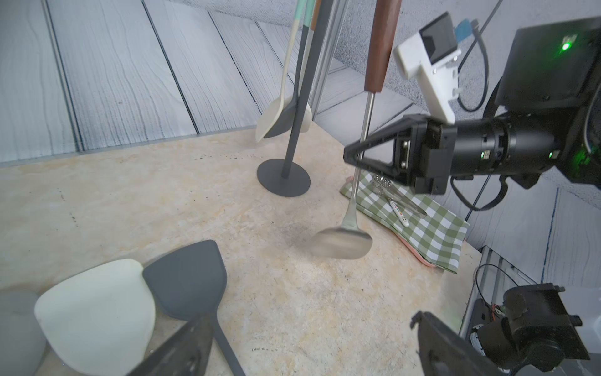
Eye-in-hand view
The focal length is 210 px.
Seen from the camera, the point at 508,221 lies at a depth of 555 mm.
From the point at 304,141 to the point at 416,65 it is 517 mm.
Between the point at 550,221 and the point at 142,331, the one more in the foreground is the point at 142,331.
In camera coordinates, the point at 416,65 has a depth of 192 mm.
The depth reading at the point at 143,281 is 260 mm.
